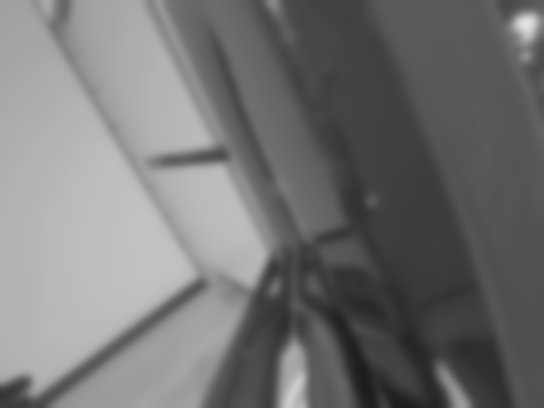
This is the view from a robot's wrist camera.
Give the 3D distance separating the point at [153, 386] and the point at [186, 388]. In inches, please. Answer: 4.1 inches
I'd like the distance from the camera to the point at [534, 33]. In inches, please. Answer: 6.5 inches
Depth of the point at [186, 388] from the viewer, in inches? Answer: 29.9 inches
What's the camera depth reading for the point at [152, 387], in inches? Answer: 31.6 inches
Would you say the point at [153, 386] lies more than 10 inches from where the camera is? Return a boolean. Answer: true
